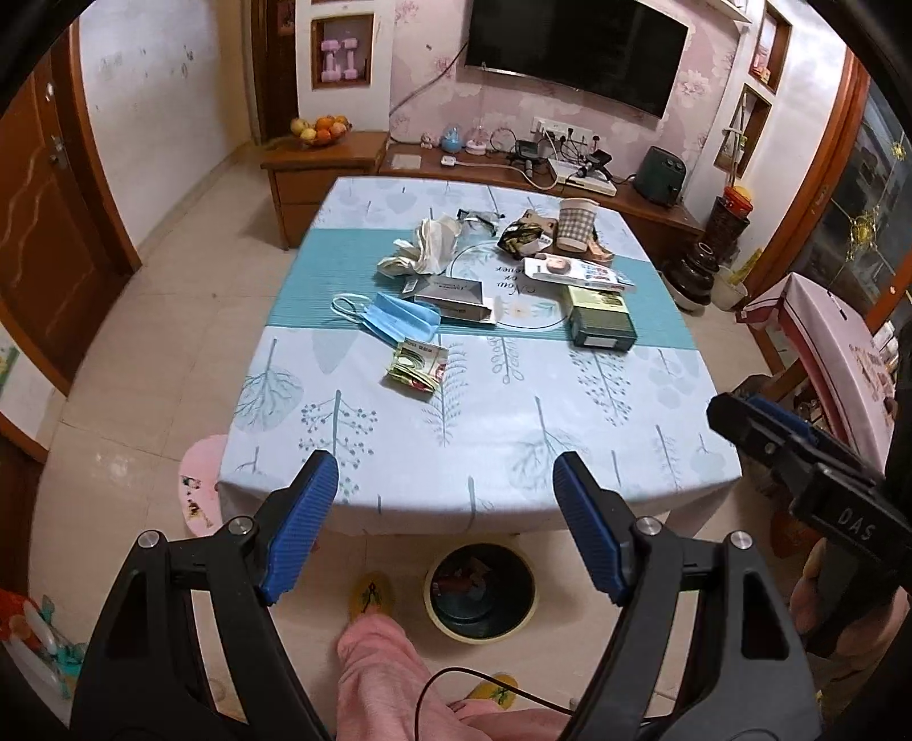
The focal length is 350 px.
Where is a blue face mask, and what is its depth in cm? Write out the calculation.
Location: (391, 317)
Edges: (379, 337), (390, 296)
Size in pixels = sqrt((390 - 379)^2 + (337 - 296)^2) = 42 px
Real size ≈ 5.2 cm
Distance = focal length * real size / size in pixels = 350 * 5.2 / 42 = 43.3 cm
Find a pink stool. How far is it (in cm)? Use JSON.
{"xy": [198, 474], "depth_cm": 58.9}
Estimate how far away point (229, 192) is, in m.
1.845
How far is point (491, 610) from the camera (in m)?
0.753
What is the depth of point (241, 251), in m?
1.477
